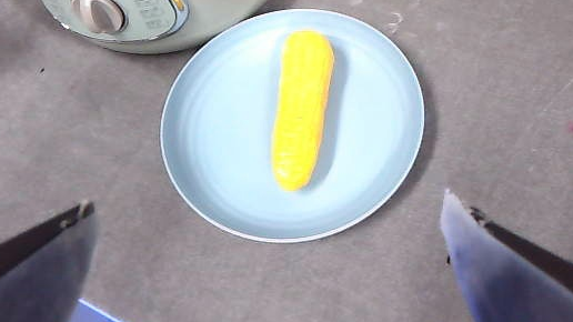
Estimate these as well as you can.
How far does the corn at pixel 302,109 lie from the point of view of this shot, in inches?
14.2 inches
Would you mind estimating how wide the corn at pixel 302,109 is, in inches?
1.4 inches
